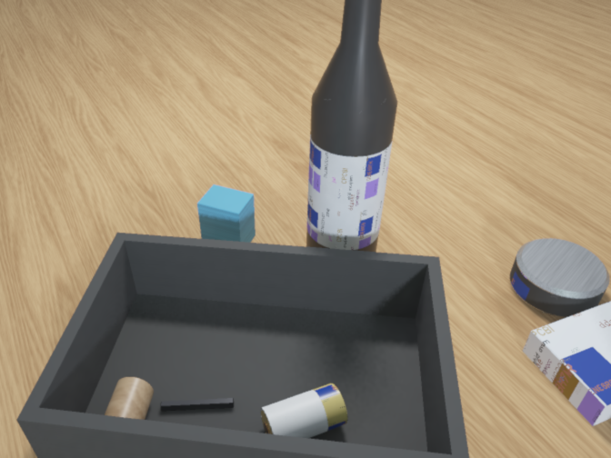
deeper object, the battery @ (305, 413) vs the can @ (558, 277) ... the can
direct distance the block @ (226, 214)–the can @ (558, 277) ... 0.331 metres
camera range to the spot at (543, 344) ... 0.492 metres
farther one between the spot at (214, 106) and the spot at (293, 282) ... the spot at (214, 106)
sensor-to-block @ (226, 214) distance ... 0.578 metres
